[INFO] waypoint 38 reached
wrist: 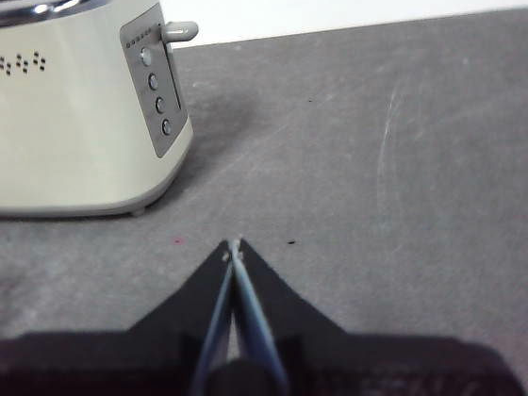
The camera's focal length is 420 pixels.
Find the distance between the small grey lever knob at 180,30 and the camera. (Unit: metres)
0.352

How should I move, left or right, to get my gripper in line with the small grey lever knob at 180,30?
left

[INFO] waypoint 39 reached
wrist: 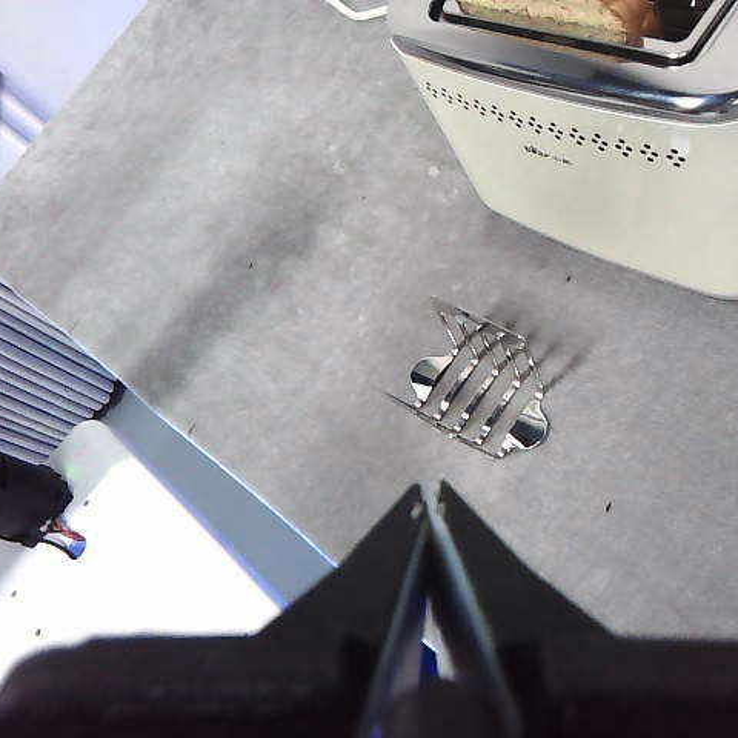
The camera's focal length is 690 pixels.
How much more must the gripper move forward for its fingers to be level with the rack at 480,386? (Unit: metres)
0.341

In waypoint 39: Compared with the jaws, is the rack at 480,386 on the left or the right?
right

